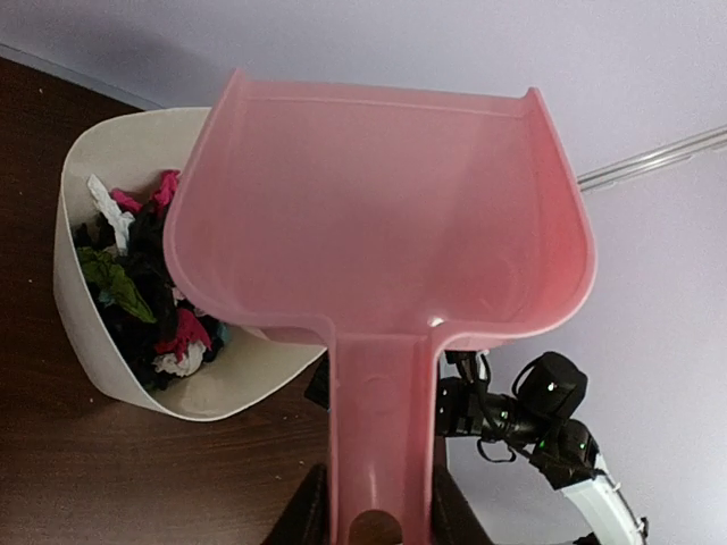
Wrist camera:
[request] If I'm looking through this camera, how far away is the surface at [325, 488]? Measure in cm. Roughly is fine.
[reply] about 8 cm
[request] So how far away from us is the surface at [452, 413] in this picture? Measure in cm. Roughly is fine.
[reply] about 40 cm
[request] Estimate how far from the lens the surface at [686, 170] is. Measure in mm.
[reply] about 625 mm
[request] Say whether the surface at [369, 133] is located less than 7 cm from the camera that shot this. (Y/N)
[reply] N
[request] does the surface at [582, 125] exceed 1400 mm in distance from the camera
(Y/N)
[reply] N
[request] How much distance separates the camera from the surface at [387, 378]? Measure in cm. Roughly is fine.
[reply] about 9 cm
